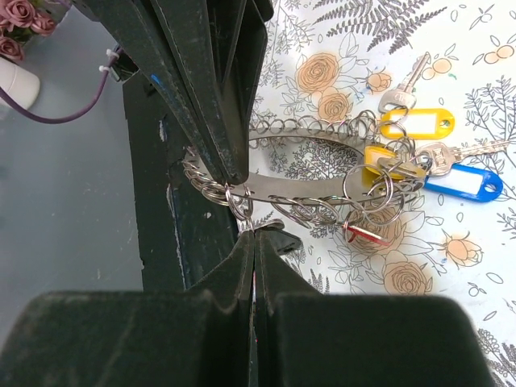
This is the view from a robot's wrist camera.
[INFO] end effector to the blue tag at 470,183 axial: 0.055 metres
[INFO] left or right the blue tag at 470,183: right
[INFO] left or right the bare silver key at 397,97: right
